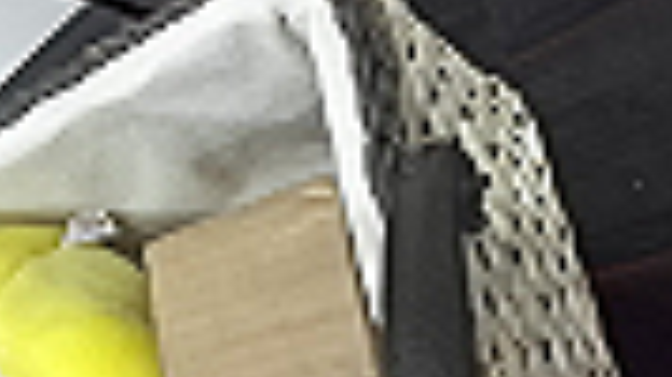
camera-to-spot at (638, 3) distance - 88.2 centimeters
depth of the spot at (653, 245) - 82.3 centimeters
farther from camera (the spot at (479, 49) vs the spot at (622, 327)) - the spot at (479, 49)
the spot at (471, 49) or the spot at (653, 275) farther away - the spot at (471, 49)
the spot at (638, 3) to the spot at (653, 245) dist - 31.8 centimeters
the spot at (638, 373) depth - 80.7 centimeters
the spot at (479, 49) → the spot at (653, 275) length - 41.1 centimeters
